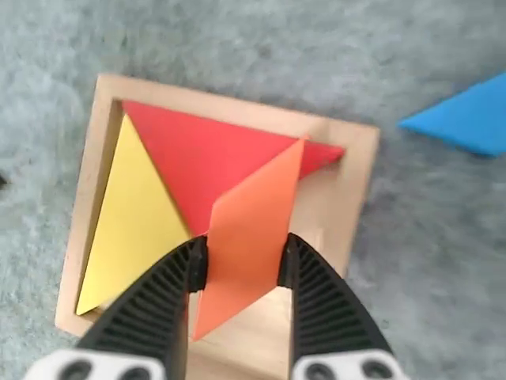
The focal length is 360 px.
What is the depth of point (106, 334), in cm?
8.1
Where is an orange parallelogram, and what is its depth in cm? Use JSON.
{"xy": [245, 237], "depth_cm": 11.5}
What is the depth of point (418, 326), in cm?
13.7
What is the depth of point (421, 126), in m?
0.126
